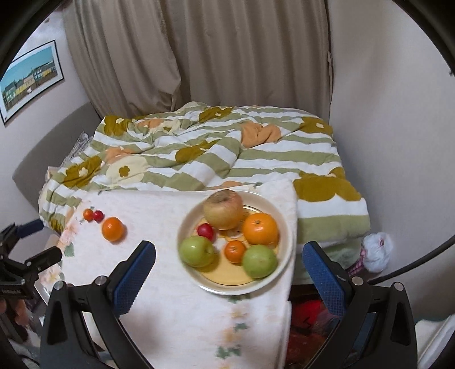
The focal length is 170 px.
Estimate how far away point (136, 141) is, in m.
0.96
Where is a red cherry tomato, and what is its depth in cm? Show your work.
Position in the image: (204, 230)
Opposite edges: (198, 226), (214, 234)
Size in the image = √((214 - 198)² + (234 - 226)²) = 18 px
Physical size ≈ 3.1 cm
Distance from the camera = focal length × physical size / size in the image = 170 × 3.1 / 18 = 29.3 cm
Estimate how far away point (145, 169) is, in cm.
80.2
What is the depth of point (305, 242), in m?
0.44
